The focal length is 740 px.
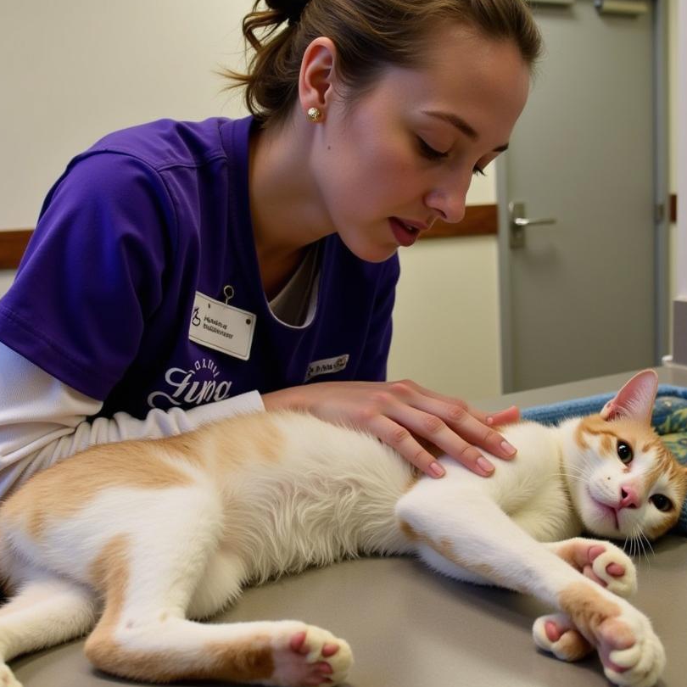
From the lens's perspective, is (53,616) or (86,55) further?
(86,55)

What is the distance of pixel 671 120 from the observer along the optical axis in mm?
4135

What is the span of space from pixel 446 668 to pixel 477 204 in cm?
321

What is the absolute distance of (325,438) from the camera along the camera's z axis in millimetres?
989

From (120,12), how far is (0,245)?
994mm

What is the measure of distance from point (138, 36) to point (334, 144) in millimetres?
2205

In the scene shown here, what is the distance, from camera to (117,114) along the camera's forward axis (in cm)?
289

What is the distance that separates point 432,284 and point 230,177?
100 inches

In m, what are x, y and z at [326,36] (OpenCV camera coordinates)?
(-0.02, -0.43, 1.04)

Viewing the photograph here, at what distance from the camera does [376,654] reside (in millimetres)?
664

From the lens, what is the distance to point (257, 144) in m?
1.20

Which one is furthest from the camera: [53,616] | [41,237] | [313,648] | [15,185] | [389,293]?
[15,185]

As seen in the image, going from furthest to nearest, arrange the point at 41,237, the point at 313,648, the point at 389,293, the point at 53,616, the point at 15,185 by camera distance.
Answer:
1. the point at 15,185
2. the point at 389,293
3. the point at 41,237
4. the point at 53,616
5. the point at 313,648

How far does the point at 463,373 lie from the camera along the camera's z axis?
3761mm

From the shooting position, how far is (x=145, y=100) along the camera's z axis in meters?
2.92

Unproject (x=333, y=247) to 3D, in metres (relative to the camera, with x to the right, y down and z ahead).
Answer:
(-0.02, -0.16, 1.26)

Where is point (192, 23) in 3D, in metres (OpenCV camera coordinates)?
(-0.60, -1.27, 2.96)

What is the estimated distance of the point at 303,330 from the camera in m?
1.19

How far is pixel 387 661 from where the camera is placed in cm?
65

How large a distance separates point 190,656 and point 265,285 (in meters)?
0.69

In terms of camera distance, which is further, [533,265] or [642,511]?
[533,265]

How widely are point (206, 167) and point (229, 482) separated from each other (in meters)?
0.46

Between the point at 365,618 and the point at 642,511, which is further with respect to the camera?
the point at 642,511
